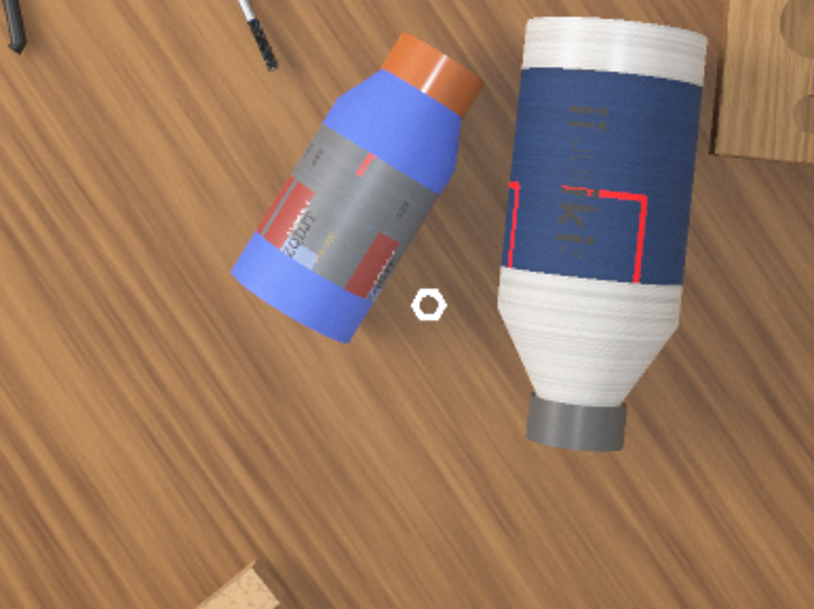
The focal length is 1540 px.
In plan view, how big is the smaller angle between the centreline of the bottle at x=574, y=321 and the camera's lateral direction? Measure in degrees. approximately 84°
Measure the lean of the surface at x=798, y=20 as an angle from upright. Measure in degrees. approximately 90°
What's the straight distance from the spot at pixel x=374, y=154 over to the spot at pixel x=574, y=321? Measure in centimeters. approximately 8 cm
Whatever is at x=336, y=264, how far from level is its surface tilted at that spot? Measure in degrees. approximately 18°
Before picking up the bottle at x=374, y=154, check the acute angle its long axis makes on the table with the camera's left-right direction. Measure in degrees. approximately 58°
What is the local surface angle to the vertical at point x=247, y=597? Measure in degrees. approximately 90°
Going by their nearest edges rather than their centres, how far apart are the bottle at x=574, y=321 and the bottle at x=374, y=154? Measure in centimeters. approximately 1 cm
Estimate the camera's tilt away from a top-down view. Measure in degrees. approximately 5°
